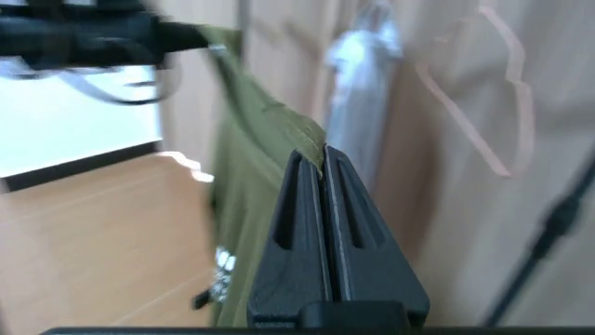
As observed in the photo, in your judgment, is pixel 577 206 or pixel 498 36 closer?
pixel 577 206

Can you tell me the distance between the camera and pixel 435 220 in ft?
2.562

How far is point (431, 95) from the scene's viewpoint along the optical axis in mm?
687

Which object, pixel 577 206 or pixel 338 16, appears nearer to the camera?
pixel 577 206

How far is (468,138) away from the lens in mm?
666

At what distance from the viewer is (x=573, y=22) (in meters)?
0.497

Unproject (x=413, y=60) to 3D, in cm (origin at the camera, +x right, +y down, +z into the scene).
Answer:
(26.0, -24.3, 68.7)

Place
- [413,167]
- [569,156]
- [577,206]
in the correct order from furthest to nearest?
[413,167] > [569,156] > [577,206]

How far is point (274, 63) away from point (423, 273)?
75.5 cm

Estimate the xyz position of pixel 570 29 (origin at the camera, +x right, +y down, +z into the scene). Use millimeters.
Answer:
(450, -230, 502)

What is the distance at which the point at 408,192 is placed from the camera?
2.647 ft

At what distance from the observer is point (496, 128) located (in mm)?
620

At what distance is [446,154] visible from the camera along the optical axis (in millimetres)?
710

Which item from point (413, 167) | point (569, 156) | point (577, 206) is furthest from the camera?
point (413, 167)

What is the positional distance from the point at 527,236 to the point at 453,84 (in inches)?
14.33

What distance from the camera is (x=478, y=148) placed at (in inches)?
25.90

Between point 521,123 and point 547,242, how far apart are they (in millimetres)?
277

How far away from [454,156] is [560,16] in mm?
309

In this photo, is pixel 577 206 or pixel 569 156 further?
pixel 569 156

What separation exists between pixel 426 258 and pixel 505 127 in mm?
406

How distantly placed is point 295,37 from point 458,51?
1.365ft

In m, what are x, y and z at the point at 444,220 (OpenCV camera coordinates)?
(0.369, 0.131, 0.763)

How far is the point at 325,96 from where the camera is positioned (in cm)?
86.6
